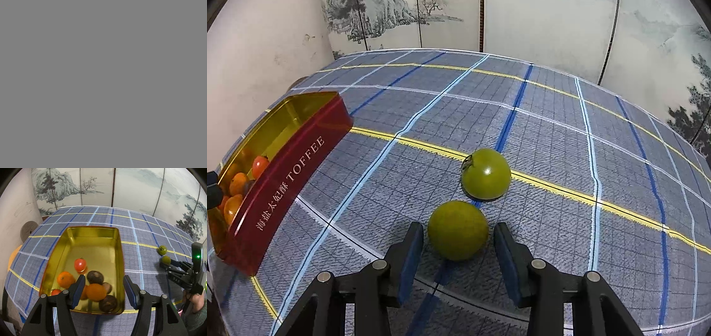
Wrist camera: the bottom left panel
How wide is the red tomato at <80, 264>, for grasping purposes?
3.2 centimetres.
